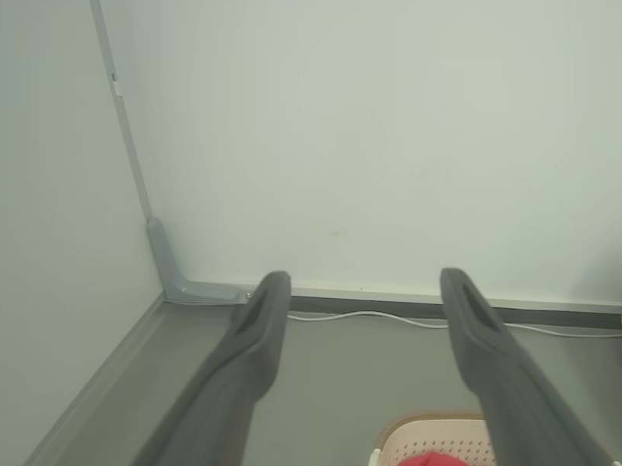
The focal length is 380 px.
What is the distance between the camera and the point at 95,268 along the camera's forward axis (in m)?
0.689

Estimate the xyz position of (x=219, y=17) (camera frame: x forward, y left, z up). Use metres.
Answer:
(0.649, 0.145, 0.349)

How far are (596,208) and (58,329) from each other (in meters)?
0.969

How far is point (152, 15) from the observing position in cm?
66.5

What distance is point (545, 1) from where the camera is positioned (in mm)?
537

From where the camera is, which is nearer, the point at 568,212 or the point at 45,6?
the point at 45,6

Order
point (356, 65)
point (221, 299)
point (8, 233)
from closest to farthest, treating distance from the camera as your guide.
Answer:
point (8, 233) < point (356, 65) < point (221, 299)

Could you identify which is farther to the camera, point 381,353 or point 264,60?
point 381,353

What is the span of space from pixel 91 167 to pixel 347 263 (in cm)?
49.6

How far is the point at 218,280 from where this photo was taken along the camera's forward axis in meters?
0.927

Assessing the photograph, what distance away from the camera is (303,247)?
839 millimetres

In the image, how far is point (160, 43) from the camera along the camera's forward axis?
2.244 feet

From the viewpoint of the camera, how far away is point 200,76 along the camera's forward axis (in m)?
0.701

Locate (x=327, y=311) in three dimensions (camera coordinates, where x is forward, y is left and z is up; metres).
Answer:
(0.896, -0.042, -0.187)

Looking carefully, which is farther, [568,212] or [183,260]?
[183,260]

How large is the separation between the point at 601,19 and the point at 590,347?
0.656 metres

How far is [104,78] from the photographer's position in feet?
2.242

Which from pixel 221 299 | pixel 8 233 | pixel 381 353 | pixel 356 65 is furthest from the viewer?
pixel 221 299

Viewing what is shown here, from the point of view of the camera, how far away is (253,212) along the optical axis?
818 millimetres

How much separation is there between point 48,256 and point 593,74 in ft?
2.949

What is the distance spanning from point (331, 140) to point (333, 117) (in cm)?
4.2

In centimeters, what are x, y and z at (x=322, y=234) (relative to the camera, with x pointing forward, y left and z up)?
(81.5, -2.7, -0.3)

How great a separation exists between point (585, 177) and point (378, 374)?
0.555 metres
